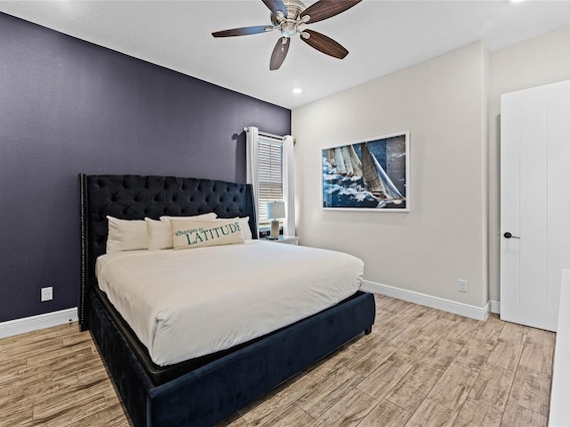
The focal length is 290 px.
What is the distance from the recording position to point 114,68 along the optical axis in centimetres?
318

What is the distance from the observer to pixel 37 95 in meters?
2.73

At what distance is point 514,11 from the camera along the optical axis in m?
2.45

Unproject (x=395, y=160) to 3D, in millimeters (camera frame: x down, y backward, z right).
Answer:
(-656, -3573, 1382)

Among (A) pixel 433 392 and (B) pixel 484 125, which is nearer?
(A) pixel 433 392

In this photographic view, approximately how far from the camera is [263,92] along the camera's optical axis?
4.24 metres

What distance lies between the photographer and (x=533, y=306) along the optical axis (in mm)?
2726

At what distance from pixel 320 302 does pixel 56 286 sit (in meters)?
2.60

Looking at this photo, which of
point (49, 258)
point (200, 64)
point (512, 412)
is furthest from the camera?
point (200, 64)

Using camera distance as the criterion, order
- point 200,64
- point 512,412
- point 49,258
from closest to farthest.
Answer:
1. point 512,412
2. point 49,258
3. point 200,64

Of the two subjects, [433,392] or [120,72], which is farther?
[120,72]

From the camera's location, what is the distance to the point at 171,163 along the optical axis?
3.61 meters

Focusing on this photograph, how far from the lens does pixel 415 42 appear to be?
294cm

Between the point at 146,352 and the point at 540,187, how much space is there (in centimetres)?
349

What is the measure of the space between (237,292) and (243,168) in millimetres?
2952

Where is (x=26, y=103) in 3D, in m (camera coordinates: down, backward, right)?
(-1.01, -2.68, -2.38)

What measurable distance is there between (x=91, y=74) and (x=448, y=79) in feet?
12.5

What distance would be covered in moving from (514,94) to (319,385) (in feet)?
10.6

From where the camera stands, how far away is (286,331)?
6.12ft

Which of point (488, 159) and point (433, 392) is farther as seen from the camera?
point (488, 159)

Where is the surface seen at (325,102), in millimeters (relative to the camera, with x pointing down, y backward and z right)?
(-1702, -4415, 626)

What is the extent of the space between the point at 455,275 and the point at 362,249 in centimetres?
117

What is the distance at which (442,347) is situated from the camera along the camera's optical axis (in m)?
2.39
